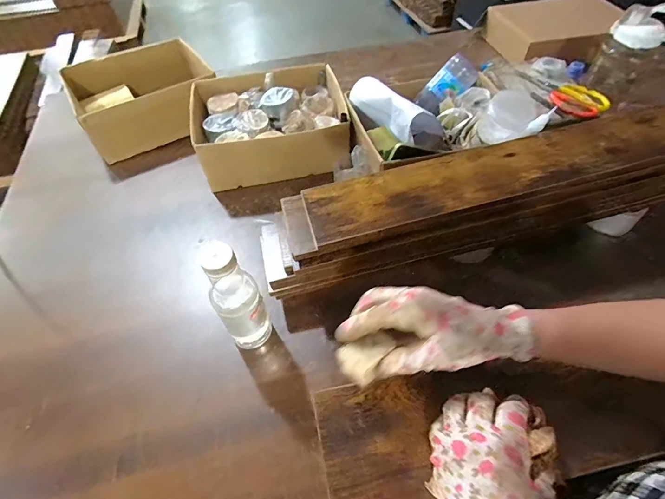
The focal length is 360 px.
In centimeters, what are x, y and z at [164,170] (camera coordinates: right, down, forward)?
(-37.9, -17.8, 80.5)

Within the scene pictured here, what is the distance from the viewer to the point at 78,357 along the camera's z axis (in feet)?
1.841

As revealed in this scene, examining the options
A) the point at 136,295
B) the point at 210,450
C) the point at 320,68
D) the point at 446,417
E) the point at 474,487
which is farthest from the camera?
the point at 320,68

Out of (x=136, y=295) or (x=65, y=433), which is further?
(x=136, y=295)

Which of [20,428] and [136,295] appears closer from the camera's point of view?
[20,428]

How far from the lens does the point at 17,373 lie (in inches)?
21.41

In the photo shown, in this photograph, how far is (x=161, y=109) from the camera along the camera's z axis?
814 mm

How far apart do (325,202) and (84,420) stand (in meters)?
0.468

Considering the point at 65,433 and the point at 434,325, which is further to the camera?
the point at 65,433

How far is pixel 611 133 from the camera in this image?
573mm

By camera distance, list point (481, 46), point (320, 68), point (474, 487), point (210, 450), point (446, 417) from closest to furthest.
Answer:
1. point (474, 487)
2. point (446, 417)
3. point (210, 450)
4. point (320, 68)
5. point (481, 46)

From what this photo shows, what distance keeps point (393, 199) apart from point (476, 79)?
410 mm

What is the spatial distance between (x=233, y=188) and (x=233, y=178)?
28mm

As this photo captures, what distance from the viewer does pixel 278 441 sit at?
0.480 meters

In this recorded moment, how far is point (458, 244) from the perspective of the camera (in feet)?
1.892

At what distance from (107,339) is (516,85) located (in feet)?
3.120

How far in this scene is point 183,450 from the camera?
0.476m

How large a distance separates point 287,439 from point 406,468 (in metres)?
0.209

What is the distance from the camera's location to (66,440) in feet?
1.608

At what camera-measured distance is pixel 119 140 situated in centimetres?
79.6

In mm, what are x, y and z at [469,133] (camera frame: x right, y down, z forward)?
(277, -235, 720)

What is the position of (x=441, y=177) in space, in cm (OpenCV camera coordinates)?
(17.2, -11.3, 56.2)

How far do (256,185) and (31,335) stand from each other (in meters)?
0.466
